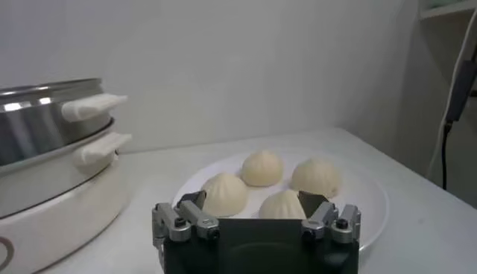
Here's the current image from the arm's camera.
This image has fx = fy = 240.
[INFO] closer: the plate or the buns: the plate
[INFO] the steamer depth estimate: 29.5 cm
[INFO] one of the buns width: 7.5 cm
